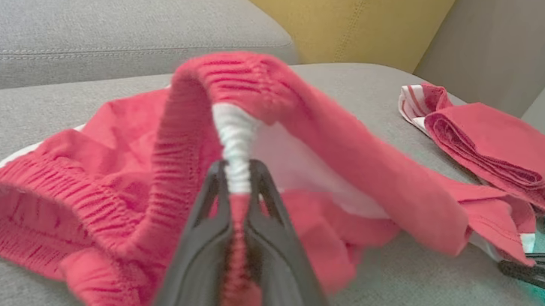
<question>From the viewpoint of this shot, is point (451,288) under 10cm away? (yes/no)</question>
<answer>No</answer>
<question>How far from the camera would you say point (3,79) is?</question>
<answer>36.9cm</answer>
<question>What's the z-distance of point (283,118) from the camera?</question>
<answer>10.8cm</answer>
<question>Point (390,11) closer than point (70,182)? (yes/no)</question>
<answer>No</answer>
<question>Compute the depth of point (115,130) in camera coordinates.</question>
<answer>20.2cm</answer>
<question>Please tell me the depth of point (179,142) as seen from the camera.</question>
<answer>10.9cm</answer>
<question>What's the distance between point (3,79) and point (70,182)?</question>
<answer>33.7cm</answer>
